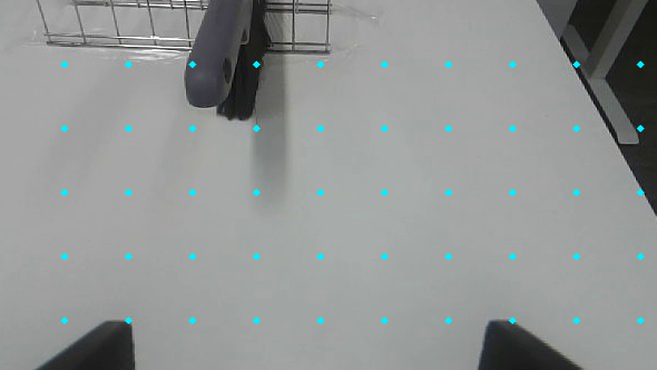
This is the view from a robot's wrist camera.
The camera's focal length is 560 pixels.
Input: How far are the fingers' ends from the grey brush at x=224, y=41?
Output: about 11.7 inches
